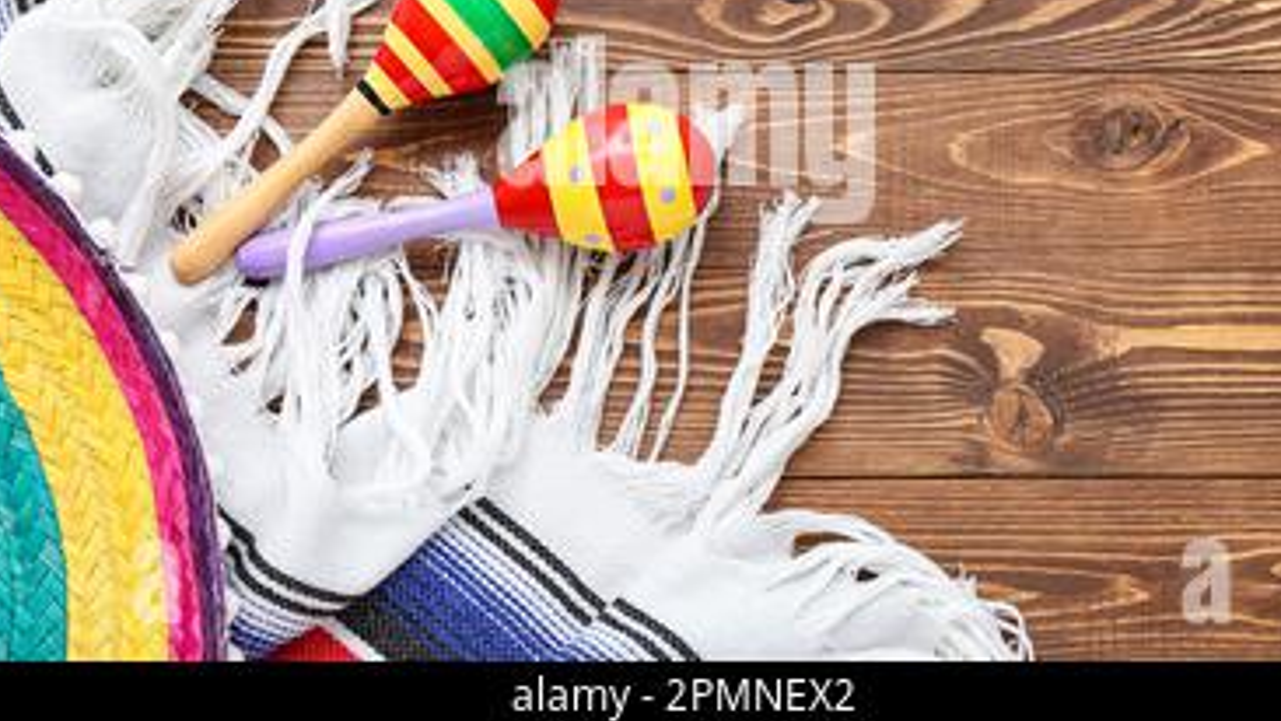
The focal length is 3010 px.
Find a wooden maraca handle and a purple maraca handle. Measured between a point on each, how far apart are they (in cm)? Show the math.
Wooden maraca handle: at (271, 190), depth ≈ 126.1 cm
Purple maraca handle: at (369, 236), depth ≈ 127.0 cm
Difference in the image plane ≈ 4.4 cm
Depth difference = 127.0 - 126.1 = 0.9 cm
Straight-line distance = sqrt(difference in the image plane^2 + depth difference^2) = sqrt(4.4^2 + 0.9^2) = 4.5 cm
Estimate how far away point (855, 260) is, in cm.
130.2
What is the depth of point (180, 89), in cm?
127.5
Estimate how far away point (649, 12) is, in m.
1.313
